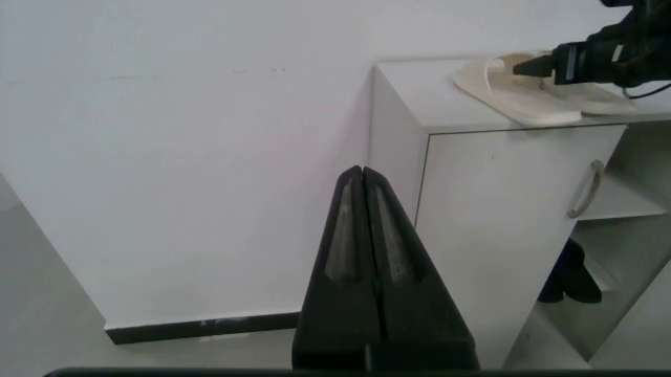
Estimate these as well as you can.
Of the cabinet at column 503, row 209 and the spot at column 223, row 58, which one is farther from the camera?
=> The spot at column 223, row 58
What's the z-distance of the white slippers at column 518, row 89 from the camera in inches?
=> 15.5 inches
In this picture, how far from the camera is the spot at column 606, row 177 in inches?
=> 22.0 inches
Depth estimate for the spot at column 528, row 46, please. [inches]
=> 20.9 inches
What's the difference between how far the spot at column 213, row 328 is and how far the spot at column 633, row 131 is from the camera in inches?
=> 13.8 inches
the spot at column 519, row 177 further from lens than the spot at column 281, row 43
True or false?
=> False
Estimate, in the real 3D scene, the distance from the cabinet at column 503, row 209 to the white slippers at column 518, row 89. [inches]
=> 5.6 inches
